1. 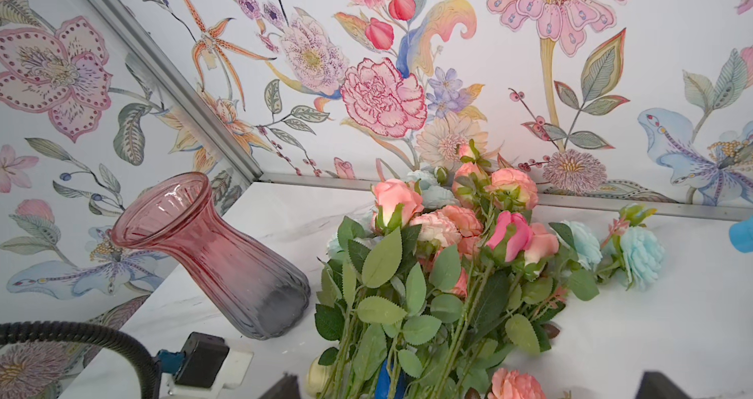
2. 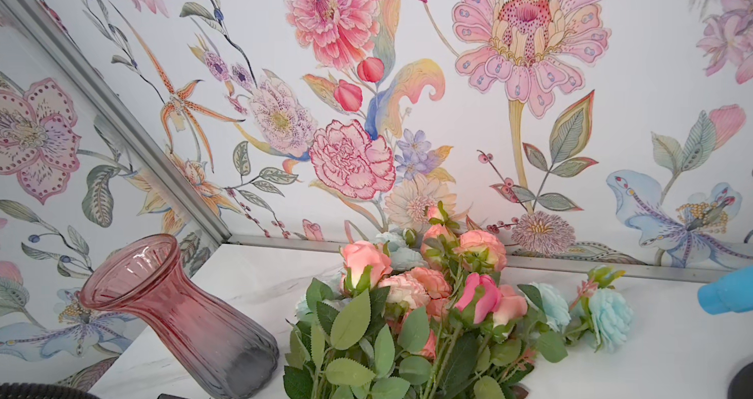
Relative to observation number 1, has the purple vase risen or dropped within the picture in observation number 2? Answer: dropped
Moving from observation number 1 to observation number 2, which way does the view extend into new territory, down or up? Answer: up
